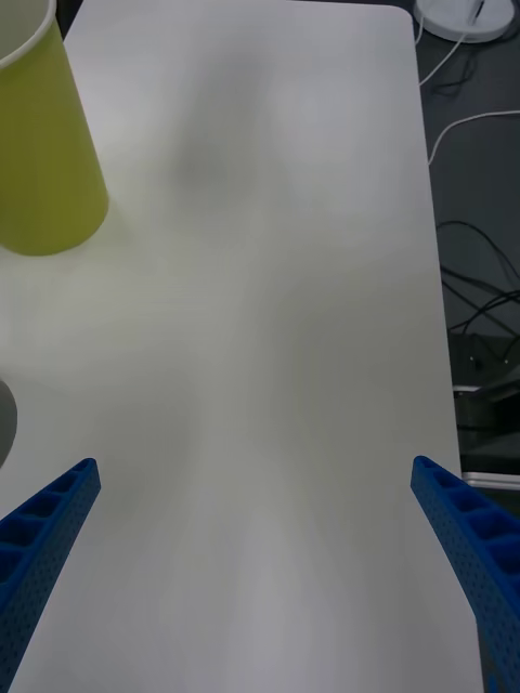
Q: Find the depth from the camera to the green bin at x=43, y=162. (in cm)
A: 42.4 centimetres
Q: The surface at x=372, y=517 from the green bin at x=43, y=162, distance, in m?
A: 0.475 metres
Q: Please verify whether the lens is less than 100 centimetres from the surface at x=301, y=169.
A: yep
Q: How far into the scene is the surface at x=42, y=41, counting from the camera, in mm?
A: 357 millimetres
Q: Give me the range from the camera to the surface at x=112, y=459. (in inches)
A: 16.8 inches
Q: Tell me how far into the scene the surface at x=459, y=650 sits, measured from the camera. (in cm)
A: 35.6 centimetres
